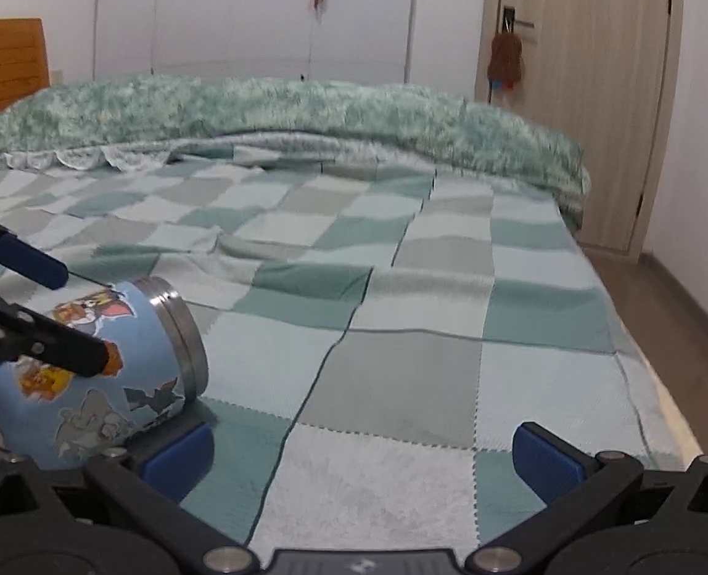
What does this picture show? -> A gripper's jaws are seen over a bed with a green, grey and white checked cover, with a blue cup covered in cartoon stickers lying on the left and a door in the background.
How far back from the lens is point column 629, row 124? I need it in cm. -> 168.6 cm
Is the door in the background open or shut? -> It is shut.
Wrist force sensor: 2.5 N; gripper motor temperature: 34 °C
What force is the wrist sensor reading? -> The wrist force sensor reads 2.5 N.
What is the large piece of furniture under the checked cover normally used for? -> It is normally used for sleeping or resting on.
